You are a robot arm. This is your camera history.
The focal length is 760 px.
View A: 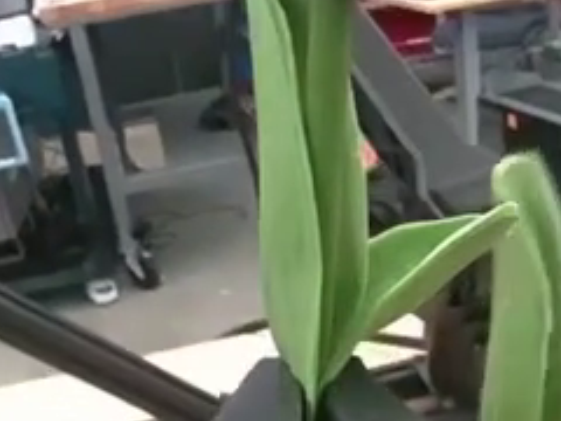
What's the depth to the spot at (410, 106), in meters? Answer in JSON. {"value_m": 0.47}
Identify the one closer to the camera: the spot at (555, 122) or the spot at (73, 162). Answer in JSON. {"value": "spot at (555, 122)"}
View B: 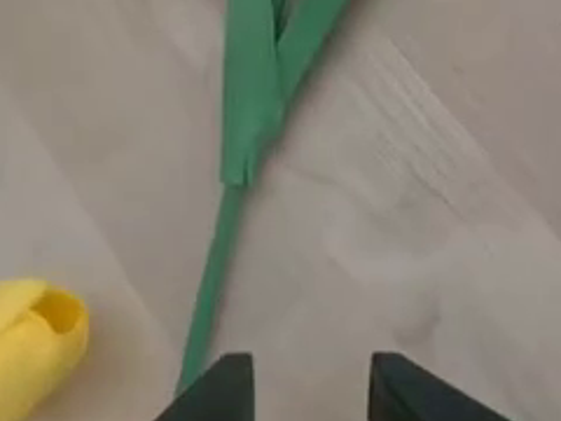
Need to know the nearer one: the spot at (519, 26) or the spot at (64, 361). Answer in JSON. {"value": "spot at (64, 361)"}
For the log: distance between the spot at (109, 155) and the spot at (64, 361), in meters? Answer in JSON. {"value_m": 0.07}
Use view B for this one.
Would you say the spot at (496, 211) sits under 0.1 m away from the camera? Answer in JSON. {"value": false}
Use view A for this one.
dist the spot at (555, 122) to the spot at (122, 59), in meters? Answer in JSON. {"value_m": 1.73}
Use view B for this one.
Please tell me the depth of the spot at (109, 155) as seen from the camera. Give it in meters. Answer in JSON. {"value_m": 0.21}
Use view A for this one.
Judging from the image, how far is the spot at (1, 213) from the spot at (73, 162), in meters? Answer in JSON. {"value_m": 0.30}
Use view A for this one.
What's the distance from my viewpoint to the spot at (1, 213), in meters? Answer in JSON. {"value_m": 2.48}
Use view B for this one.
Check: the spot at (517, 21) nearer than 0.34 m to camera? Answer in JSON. {"value": true}
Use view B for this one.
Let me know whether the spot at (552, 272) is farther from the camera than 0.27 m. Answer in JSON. {"value": false}
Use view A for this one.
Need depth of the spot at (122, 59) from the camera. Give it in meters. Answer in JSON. {"value_m": 3.05}
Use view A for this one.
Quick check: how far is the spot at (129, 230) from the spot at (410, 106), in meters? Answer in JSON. {"value_m": 2.24}
